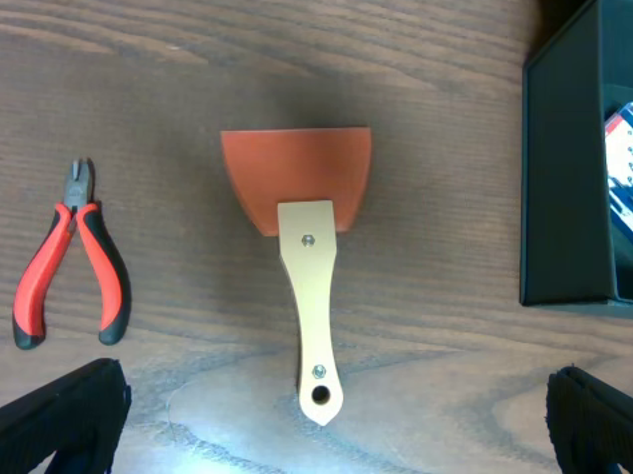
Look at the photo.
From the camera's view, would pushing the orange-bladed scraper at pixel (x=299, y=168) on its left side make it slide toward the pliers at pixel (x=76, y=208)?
No.
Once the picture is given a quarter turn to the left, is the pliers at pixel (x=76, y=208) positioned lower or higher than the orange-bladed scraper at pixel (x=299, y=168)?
Lower.
